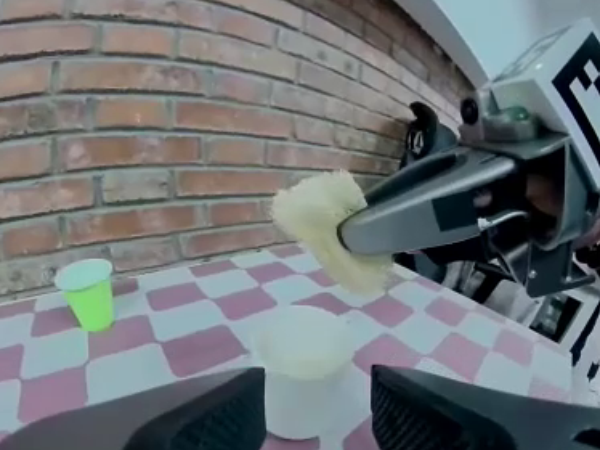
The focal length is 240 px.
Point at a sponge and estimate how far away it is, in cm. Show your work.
Position in the image: (328, 220)
Edge pixels: (305, 179), (355, 292)
Apparent span = sqrt((355 - 305)**2 + (292 - 179)**2) = 124 px
True span ~ 8.1 cm
Depth = focal length * true span / apparent span = 240 * 8.1 / 124 = 15.7 cm
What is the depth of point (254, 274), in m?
0.453
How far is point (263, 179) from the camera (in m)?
0.497
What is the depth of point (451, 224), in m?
0.117
